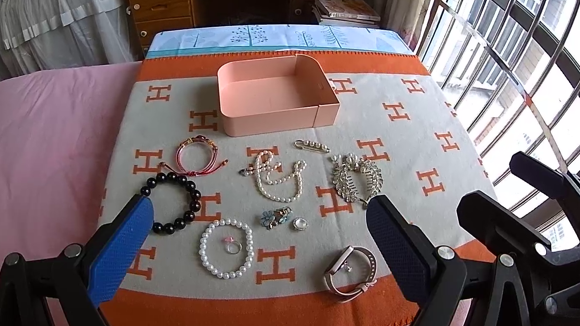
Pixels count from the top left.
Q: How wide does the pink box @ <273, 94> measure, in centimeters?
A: 18.8
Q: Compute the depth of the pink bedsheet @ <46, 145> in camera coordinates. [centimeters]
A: 51.4
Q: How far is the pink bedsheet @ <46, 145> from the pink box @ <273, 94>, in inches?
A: 24.2
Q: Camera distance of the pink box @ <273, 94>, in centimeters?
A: 44.1
